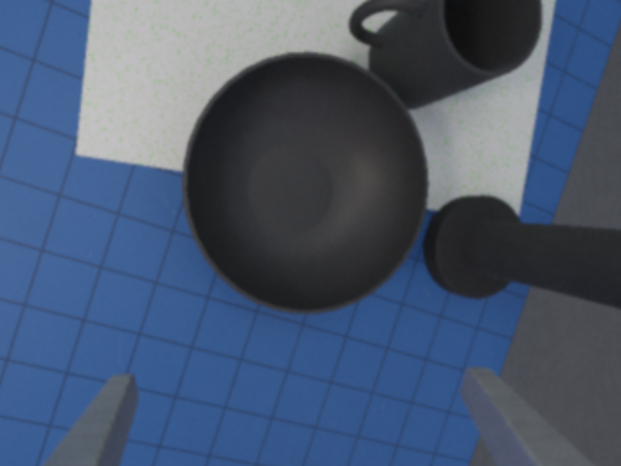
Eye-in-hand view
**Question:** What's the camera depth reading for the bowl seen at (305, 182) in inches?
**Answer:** 13.3 inches

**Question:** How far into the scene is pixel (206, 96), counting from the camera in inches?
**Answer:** 12.3 inches

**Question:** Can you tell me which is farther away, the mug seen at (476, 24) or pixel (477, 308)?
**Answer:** Pixel (477, 308)

